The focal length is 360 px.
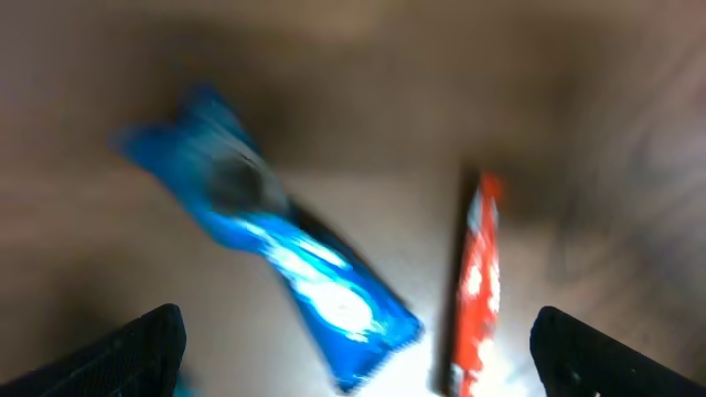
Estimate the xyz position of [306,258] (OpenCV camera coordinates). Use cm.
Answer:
(-2.6, 3.1, 18.5)

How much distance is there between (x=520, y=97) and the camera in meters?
0.25

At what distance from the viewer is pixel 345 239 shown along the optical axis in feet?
0.74

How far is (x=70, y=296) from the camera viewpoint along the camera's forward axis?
20.3 cm

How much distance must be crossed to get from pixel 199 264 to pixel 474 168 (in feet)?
0.61

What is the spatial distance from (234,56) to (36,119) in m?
0.12

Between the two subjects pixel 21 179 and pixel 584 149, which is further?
pixel 584 149

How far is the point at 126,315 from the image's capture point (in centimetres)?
20.7

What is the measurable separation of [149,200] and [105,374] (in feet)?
0.54

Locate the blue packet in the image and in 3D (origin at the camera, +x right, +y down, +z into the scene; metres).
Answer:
[286, 254], at (-0.035, 0.028, 0.183)

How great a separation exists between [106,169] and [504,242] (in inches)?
9.98

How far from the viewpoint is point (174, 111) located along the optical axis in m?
0.21

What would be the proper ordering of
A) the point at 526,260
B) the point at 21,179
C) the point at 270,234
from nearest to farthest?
the point at 270,234, the point at 21,179, the point at 526,260

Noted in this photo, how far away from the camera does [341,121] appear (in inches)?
8.94

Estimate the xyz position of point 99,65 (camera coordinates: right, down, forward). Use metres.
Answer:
(-0.149, -0.078, 0.207)

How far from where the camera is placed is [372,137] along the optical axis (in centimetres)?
23.0

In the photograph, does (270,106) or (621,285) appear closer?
(270,106)

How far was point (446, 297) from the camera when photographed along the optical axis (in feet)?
0.77
